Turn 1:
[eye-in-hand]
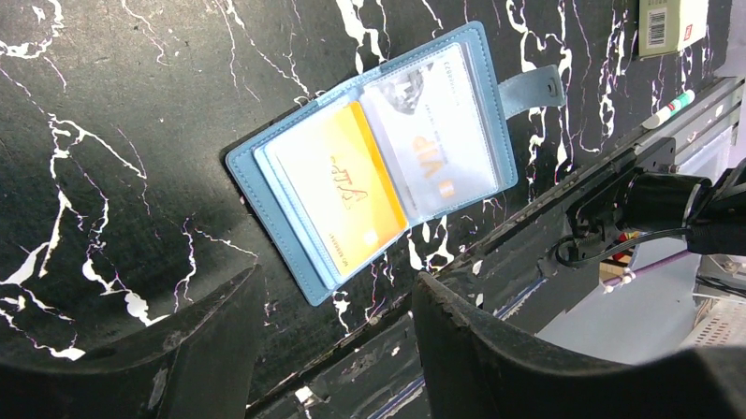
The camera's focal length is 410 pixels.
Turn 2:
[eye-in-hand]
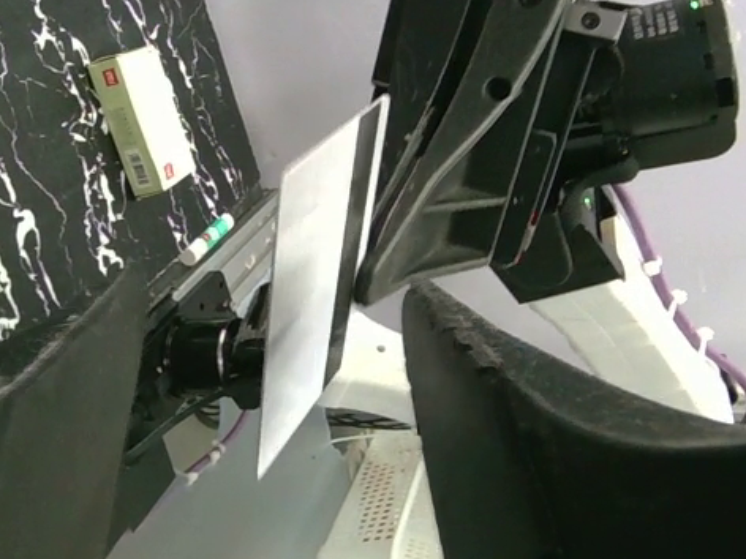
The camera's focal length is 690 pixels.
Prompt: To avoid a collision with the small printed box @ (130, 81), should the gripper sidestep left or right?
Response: Right

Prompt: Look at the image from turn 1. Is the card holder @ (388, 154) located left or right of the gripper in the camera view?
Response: Right

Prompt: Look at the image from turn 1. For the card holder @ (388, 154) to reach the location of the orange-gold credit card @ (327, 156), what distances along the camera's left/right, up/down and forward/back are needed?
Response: Left by 0.034 metres, then down by 0.005 metres, then back by 0.019 metres

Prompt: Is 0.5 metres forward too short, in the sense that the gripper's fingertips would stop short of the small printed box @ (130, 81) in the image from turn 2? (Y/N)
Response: N

